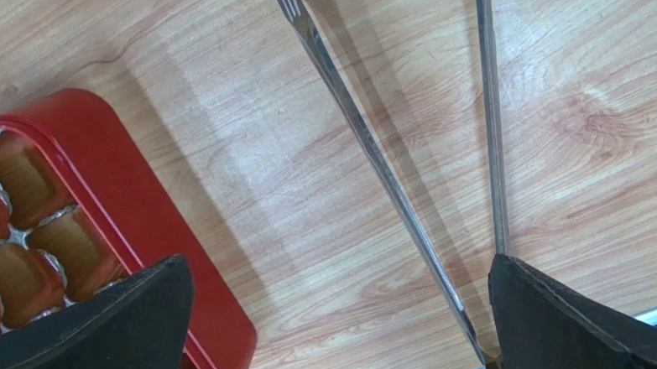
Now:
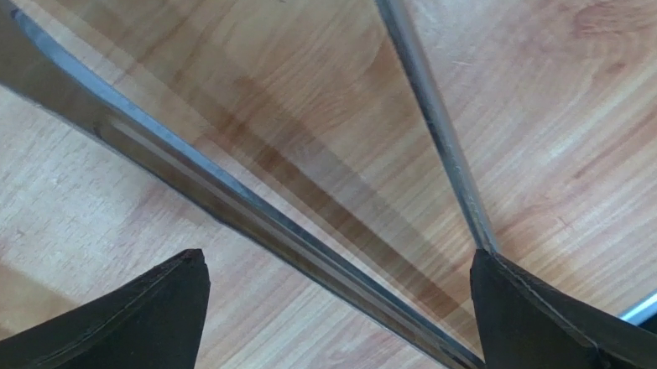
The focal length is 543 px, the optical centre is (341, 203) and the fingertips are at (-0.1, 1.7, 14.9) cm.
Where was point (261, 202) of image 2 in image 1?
[384, 163]
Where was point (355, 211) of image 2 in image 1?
[430, 190]
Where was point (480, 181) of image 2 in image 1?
[509, 198]
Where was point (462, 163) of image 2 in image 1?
[501, 182]
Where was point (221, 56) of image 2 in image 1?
[392, 76]
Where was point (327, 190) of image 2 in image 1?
[419, 171]
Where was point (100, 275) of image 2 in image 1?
[273, 176]
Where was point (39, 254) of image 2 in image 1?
[248, 150]
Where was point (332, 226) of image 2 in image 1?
[414, 194]
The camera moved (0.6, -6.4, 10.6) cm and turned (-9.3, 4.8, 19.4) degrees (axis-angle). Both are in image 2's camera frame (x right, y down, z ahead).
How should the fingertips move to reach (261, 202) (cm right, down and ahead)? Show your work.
Same point in image 1: (384, 163)
Lens distortion: small
With the camera's turn undone = (384, 163) rotated by (9.3, -4.8, -19.4) degrees = (309, 70)
Parallax in y = 70 - 202 = -132 px
Pixels from centre = 70 - 203 = -133 px
Depth = (focal length * move down - pixels from centre * move ahead) / parallax = (543 * (-6.4) - (-133) * 10.6) / (-132) = (-3475.2 - (-1409.8)) / (-132) = -2065.4 / (-132) = 15.6 cm
Right of the camera = (x - centre x) * depth / focal length = (261 - 341) * 15.6 / 543 = -2.3 cm
Down from the camera = (y - centre y) * depth / focal length = (202 - 203) * 15.6 / 543 = 0.0 cm
From the fingertips = (right, down, depth) - fingertips = (-2.3, 0.0, 15.6) - (-0.1, 1.7, 14.9) = (-2.2, -1.7, 0.7) cm
Between the fingers? no
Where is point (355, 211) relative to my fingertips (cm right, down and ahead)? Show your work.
Same point in image 1: (430, 190)
Lens distortion: small
With the camera's turn undone = (430, 190) rotated by (9.3, -4.8, -19.4) degrees = (362, 81)
Parallax in y = 81 - 211 = -130 px
Pixels from centre = 81 - 203 = -122 px
Depth = (focal length * move down - pixels from centre * move ahead) / parallax = (543 * (-6.4) - (-122) * 10.6) / (-130) = (-3475.2 - (-1293.2)) / (-130) = -2182 / (-130) = 16.8 cm
Right of the camera = (x - centre x) * depth / focal length = (355 - 341) * 16.8 / 543 = 0.4 cm
Down from the camera = (y - centre y) * depth / focal length = (211 - 203) * 16.8 / 543 = 0.2 cm
From the fingertips = (right, down, depth) - fingertips = (0.4, 0.2, 16.8) - (-0.1, 1.7, 14.9) = (0.5, -1.5, 1.9) cm
Between the fingers? no
